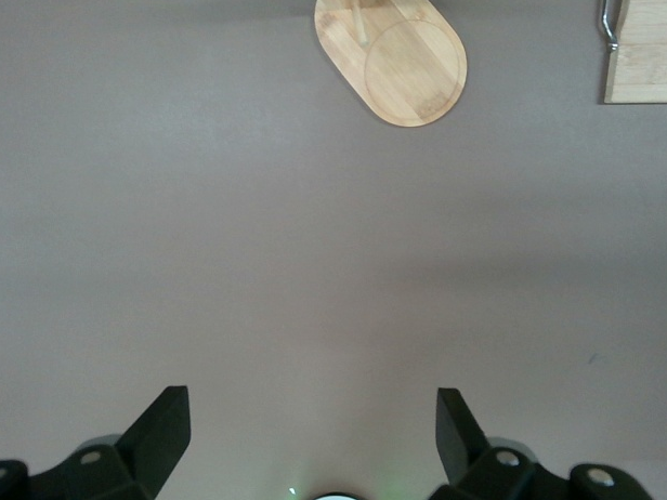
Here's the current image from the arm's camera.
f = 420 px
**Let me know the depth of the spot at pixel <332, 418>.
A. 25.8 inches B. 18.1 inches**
A

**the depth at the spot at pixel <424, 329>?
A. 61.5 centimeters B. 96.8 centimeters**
A

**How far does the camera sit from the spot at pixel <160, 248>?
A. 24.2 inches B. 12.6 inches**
A

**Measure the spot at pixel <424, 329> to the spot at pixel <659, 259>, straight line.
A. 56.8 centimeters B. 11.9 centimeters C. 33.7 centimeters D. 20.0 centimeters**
C

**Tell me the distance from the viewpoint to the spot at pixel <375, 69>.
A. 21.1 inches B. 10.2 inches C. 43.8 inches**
A

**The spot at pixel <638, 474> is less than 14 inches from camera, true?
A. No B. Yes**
A

